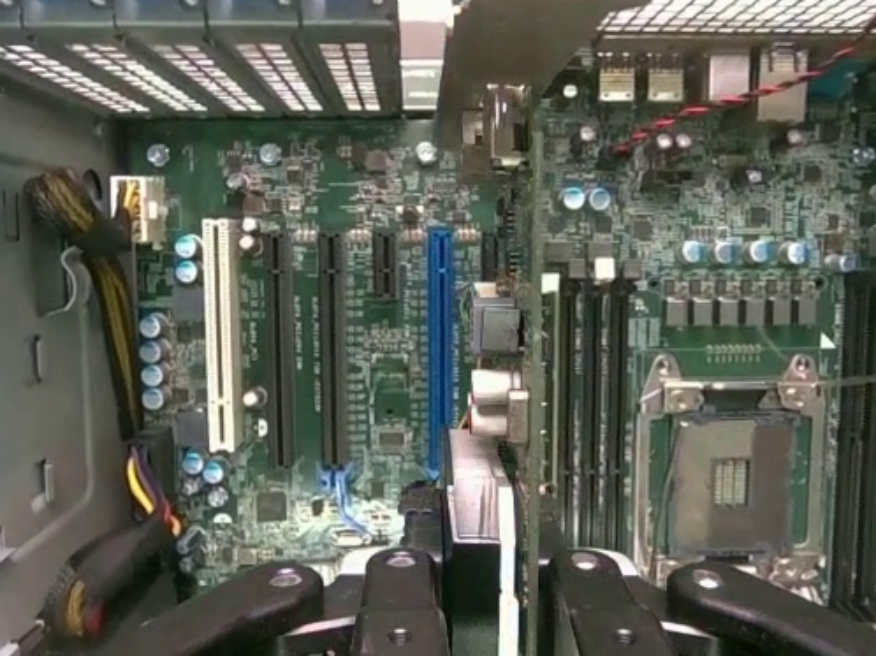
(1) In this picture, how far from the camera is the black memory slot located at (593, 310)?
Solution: 264 millimeters
